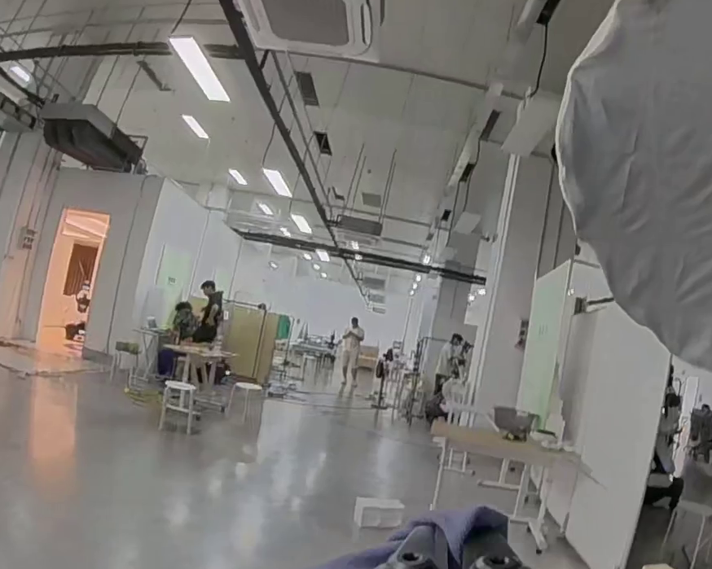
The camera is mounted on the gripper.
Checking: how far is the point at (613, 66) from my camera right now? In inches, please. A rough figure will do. 25 in or so.
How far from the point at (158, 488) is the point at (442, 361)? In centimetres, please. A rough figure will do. It comes to 490 cm.
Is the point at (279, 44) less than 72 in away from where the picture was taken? No.
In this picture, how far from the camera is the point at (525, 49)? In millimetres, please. Close to 4237 mm.
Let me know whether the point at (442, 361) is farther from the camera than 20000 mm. No.
